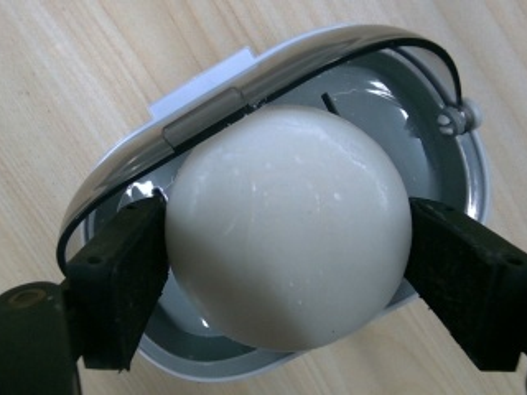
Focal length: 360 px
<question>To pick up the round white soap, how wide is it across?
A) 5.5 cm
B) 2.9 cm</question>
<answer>A</answer>
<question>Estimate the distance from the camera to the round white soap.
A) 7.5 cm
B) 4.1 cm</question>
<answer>A</answer>
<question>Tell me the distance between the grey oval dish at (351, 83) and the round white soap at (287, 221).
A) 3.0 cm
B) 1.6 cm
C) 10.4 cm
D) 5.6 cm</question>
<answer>D</answer>
